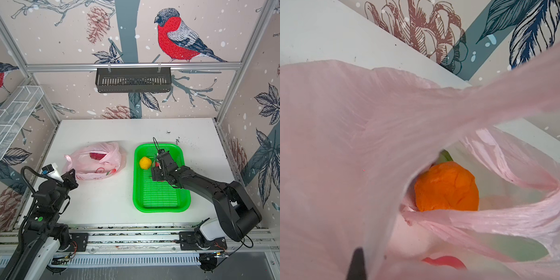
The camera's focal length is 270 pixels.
A straight line from the surface at (x=427, y=29) to the surface at (x=310, y=42) would be 11 inches long.
A straight line from the surface at (x=438, y=66) to the surface at (x=544, y=2) would be 9 inches long.
A straight line from the surface at (x=366, y=32) to the surface at (x=296, y=53) would be 7 inches long.
In this image, the depth of the surface at (x=366, y=32) is roughly 20 inches.
In terms of distance to the camera, between the surface at (x=296, y=53) and the surface at (x=347, y=30) the larger belongs to the surface at (x=347, y=30).
